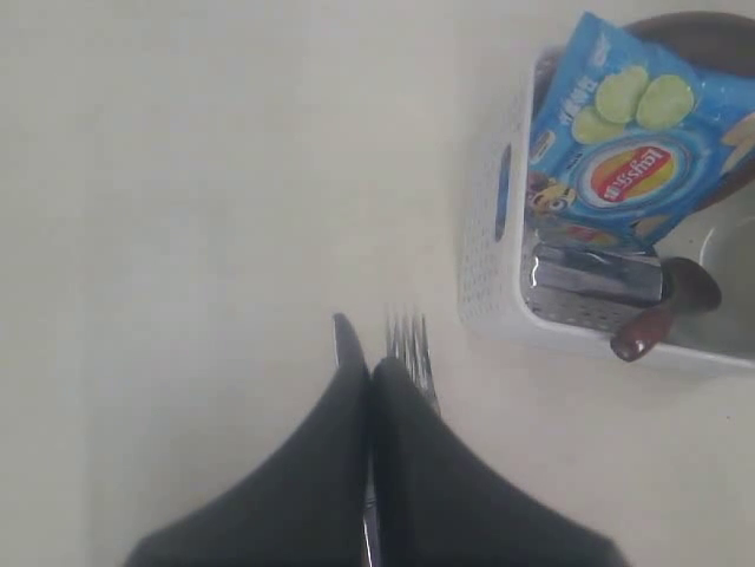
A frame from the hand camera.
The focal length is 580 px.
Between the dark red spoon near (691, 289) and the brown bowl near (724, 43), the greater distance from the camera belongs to the dark red spoon.
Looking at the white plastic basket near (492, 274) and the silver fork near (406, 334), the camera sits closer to the white plastic basket.
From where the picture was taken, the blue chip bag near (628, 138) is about 289 mm away.
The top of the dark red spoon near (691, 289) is 103 mm above the tabletop.
